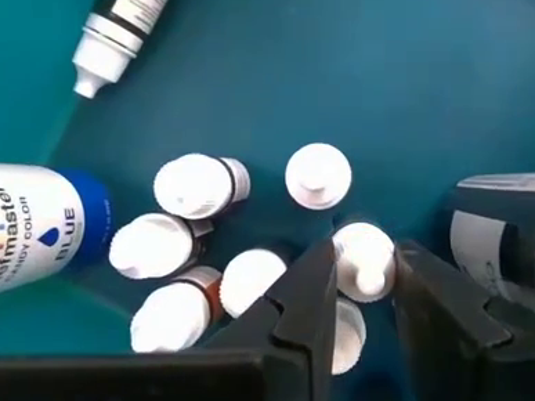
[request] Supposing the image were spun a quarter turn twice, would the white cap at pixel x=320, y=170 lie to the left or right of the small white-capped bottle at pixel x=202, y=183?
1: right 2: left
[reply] 2
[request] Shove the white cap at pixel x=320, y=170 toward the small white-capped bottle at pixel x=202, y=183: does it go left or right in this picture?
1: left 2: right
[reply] 1
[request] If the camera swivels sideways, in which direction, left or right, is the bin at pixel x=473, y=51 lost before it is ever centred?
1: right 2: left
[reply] 2
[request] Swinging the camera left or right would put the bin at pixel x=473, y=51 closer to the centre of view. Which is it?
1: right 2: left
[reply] 1
